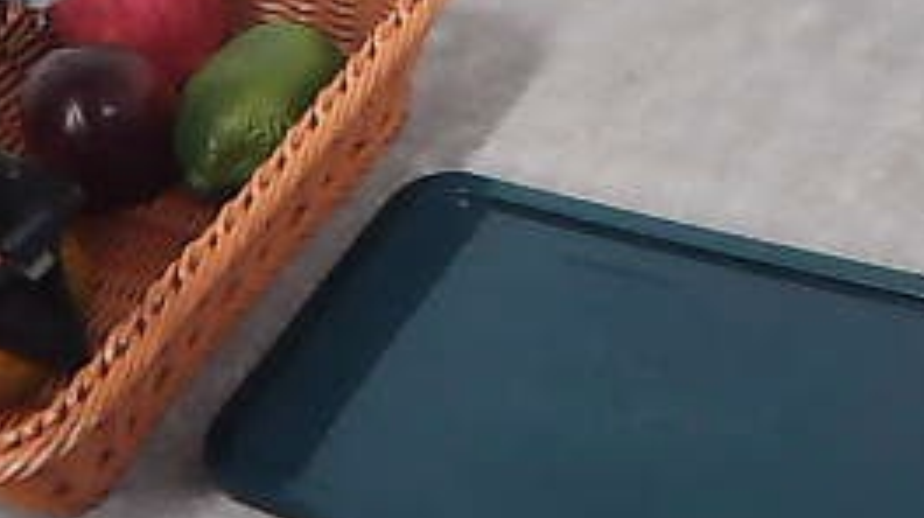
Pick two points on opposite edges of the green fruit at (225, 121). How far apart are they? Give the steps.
True size: about 7.5 cm
Endpoints: (180, 174), (308, 25)
Size in the image = sqrt((308 - 180)^2 + (174 - 25)^2) = 196 px
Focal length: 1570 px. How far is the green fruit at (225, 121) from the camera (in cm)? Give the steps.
Distance = focal length * true size / size in the image = 1570 * 7.5 / 196 = 60.1 cm
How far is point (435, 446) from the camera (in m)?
0.508
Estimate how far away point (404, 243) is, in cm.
57.8
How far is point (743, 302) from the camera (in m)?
0.523
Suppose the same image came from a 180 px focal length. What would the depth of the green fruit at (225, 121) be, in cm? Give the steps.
Distance = focal length * true size / size in the image = 180 * 7.5 / 196 = 6.9 cm
